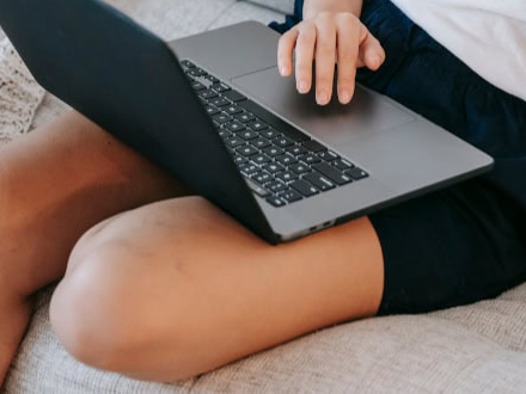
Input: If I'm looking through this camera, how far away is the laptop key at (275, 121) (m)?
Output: 1.61 m
